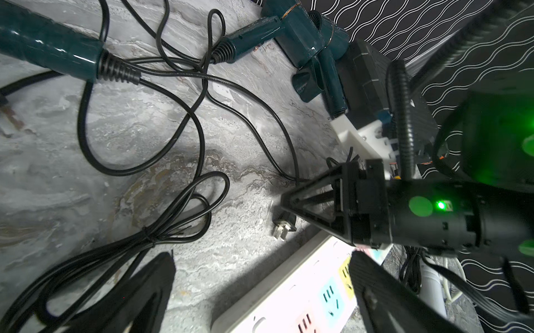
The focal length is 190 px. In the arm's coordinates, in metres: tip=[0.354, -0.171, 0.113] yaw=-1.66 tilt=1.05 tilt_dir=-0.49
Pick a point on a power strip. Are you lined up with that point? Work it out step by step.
Power strip: at (303, 300)
Spot straight below the gripper: (201, 259)
Offset right in the image ≈ 0.094 m
Offset up in the image ≈ -0.033 m
Image right, in the arm's axes = (cos(yaw), sin(yaw)) = (cos(-1.66), sin(-1.66)) = (-0.089, -0.996)
Image up, in the arm's axes = (-sin(yaw), cos(yaw)) = (0.996, -0.089)
Move = offset right * image right + offset up * image up = 0.094 * (-0.089, -0.996) + (-0.033) * (0.996, -0.089) = (-0.041, -0.091) m
Target = tip + move = (0.354, -0.171) + (-0.041, -0.091) = (0.313, -0.262) m
Distance to move = sqrt((-0.041)^2 + (-0.091)^2) = 0.100 m
Lined up (within 0.02 m)? 0.100 >= 0.02, so no
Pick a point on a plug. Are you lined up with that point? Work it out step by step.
Plug: at (284, 222)
Spot straight below the gripper: (201, 259)
Offset right in the image ≈ 0.092 m
Offset up in the image ≈ 0.036 m
Image right, in the arm's axes = (cos(yaw), sin(yaw)) = (cos(-1.66), sin(-1.66)) = (-0.089, -0.996)
Image up, in the arm's axes = (-sin(yaw), cos(yaw)) = (0.996, -0.089)
Move = offset right * image right + offset up * image up = 0.092 * (-0.089, -0.996) + 0.036 * (0.996, -0.089) = (0.028, -0.095) m
Target = tip + move = (0.354, -0.171) + (0.028, -0.095) = (0.382, -0.266) m
Distance to move = sqrt(0.028^2 + (-0.095)^2) = 0.099 m
Lined up (within 0.02 m)? 0.099 >= 0.02, so no
